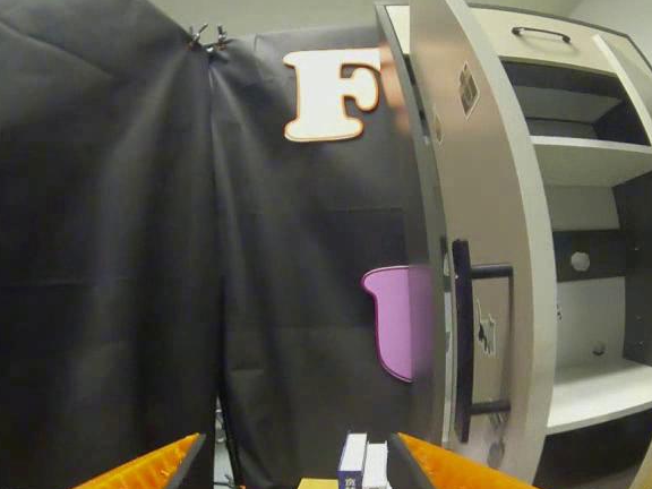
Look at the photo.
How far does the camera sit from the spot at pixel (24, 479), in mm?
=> 216 millimeters
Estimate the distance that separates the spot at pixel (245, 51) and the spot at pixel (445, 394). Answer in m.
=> 0.978 meters
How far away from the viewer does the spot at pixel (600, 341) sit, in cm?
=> 59.3 centimeters
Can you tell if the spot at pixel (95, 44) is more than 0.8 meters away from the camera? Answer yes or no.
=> no
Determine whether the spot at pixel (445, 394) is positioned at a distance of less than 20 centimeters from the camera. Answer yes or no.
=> no
